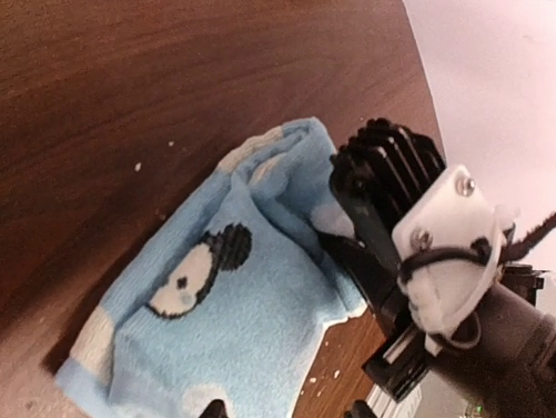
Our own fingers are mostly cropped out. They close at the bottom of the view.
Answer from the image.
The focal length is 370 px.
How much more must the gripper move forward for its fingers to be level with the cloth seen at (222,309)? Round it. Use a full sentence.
For the fingertips to be even with the cloth seen at (222,309), the arm must advance 3in.
